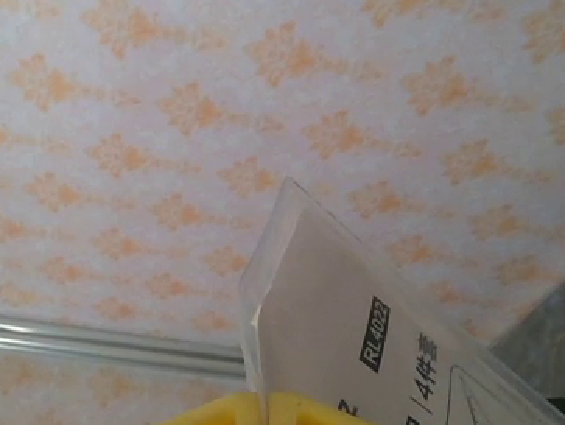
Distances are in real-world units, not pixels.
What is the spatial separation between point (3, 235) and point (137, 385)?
0.28m

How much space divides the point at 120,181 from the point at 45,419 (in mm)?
366

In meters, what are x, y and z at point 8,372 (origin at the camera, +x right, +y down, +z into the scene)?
(-0.351, 0.205, 0.775)

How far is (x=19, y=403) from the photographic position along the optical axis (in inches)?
29.72

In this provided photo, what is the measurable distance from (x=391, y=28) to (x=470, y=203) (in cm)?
21.5

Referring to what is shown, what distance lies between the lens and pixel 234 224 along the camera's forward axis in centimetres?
61.9

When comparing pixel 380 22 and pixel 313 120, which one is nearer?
pixel 380 22

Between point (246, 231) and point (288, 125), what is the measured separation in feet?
0.51

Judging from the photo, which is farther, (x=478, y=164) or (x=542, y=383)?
(x=542, y=383)

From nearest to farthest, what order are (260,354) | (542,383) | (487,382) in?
1. (260,354)
2. (487,382)
3. (542,383)

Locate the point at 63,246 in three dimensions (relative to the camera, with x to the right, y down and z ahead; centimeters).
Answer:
(-24.0, 3.7, 65.9)

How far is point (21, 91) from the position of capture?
48.9cm

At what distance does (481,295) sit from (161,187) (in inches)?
15.12

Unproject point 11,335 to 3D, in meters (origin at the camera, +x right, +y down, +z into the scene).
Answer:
(-0.351, 0.159, 0.782)

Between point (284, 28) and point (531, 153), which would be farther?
point (531, 153)

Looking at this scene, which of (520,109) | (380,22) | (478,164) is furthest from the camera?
(478,164)

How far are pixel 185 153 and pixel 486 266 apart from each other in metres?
0.35

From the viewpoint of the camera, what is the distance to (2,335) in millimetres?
780

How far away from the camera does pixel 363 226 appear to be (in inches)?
24.15

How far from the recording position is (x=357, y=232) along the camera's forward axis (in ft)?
2.04

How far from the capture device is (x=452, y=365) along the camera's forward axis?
14.4 cm

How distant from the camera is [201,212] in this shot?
1.991 feet

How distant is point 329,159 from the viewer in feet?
1.77
